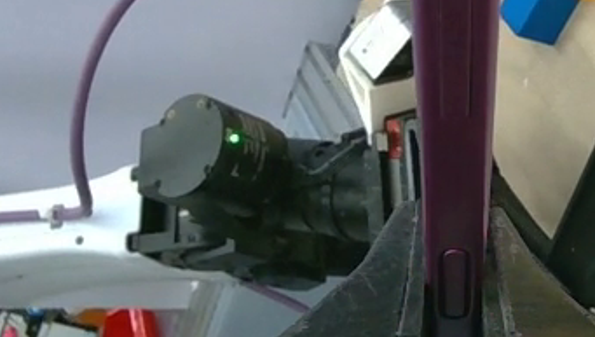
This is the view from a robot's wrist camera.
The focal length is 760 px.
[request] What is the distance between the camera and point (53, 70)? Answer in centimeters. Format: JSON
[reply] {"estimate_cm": 80.7}
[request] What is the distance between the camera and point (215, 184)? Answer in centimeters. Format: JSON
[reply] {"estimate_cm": 40.3}
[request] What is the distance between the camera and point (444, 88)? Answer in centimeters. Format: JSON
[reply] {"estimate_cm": 7.8}
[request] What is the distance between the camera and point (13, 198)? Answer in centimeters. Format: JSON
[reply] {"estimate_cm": 55.5}
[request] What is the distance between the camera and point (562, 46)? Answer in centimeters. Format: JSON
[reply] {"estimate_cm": 47.4}
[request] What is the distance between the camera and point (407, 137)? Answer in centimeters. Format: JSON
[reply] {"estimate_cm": 38.7}
